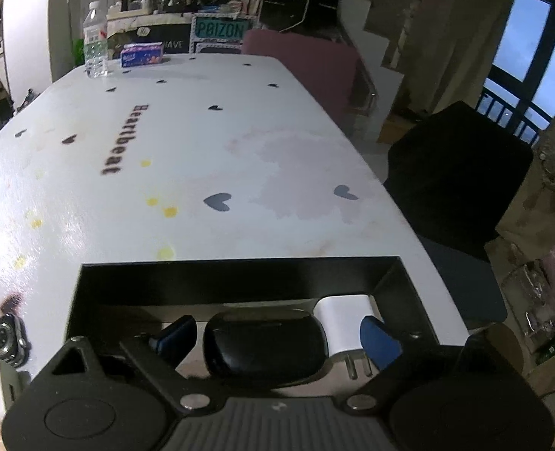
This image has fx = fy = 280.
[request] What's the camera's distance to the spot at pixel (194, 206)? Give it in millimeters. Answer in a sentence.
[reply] Relative to the camera, the spot at pixel (194, 206) sits at a depth of 271 millimeters.
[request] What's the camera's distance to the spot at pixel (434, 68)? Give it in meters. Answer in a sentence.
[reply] The estimated depth of the spot at pixel (434, 68) from the camera is 2.078 meters.
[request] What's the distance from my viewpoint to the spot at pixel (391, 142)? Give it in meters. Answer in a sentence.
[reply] Seen from the camera, the spot at pixel (391, 142) lies at a depth of 2.284 meters.
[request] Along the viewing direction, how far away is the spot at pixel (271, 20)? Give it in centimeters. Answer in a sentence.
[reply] In this image, the depth of the spot at pixel (271, 20) is roughly 139.4 centimeters.
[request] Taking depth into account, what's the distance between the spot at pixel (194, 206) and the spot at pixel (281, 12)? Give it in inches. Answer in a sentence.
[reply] The direct distance between the spot at pixel (194, 206) and the spot at pixel (281, 12) works out to 66.2 inches.
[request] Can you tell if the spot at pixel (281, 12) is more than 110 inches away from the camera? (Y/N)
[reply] N
